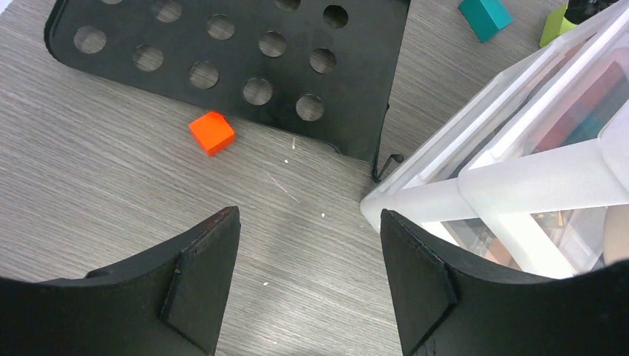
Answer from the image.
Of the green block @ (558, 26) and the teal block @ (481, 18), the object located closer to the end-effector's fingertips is the teal block.
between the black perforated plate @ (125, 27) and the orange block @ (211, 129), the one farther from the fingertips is the black perforated plate.
